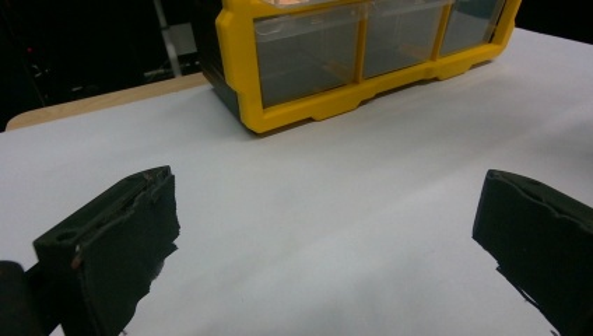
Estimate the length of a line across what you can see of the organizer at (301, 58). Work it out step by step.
Real span ≈ 34.5 cm
Edge pixels: (202, 66), (470, 66)
Span in the image = 470 − 202 = 268 px
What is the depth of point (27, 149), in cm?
29.6
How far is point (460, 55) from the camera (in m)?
0.39
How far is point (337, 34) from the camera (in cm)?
28.9
